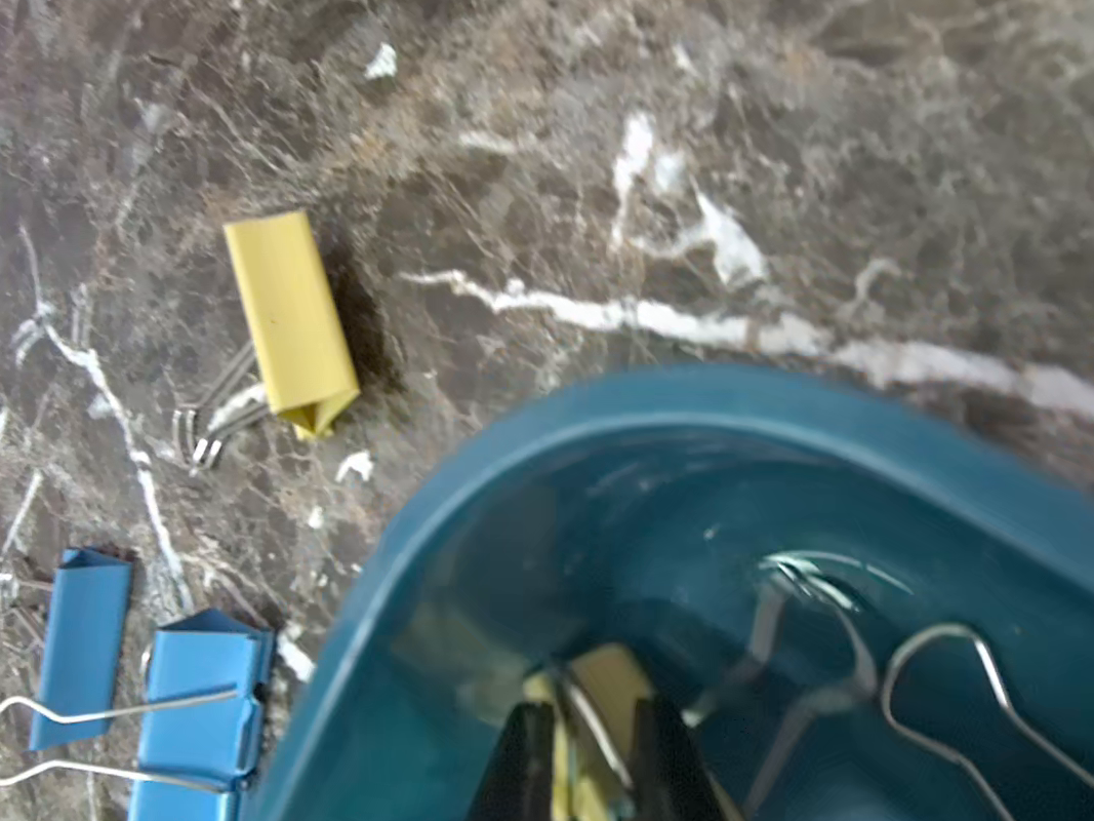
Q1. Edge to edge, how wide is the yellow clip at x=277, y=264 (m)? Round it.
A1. 0.02 m, roughly.

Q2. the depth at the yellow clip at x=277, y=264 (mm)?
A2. I'd estimate 174 mm.

